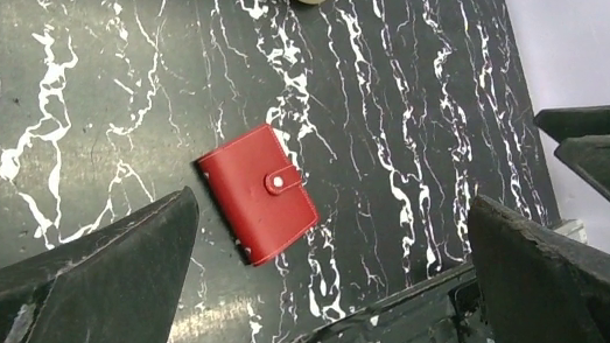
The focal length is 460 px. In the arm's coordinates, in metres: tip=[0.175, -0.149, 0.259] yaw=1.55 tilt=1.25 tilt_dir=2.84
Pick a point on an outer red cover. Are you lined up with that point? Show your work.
Outer red cover: pixel (254, 182)
Where the gripper would land if lowered straight down: (116, 242)
Offset right in the image ≈ 0.101 m
Offset up in the image ≈ 0.055 m
Image right, in the arm's axes = (cos(yaw), sin(yaw)) = (cos(1.55), sin(1.55)) = (0.021, 1.000)
Image up, in the arm's axes = (-sin(yaw), cos(yaw)) = (-1.000, 0.021)
Move = offset right × image right + offset up × image up = 0.101 × (0.021, 1.000) + 0.055 × (-1.000, 0.021) = (-0.053, 0.102) m
New position = tip + move = (0.175, -0.149) + (-0.053, 0.102) = (0.122, -0.047) m
Distance to move = √((-0.053)² + 0.102²) = 0.115 m
Lined up (within 0.02 m)? 0.115 ≥ 0.02, so no
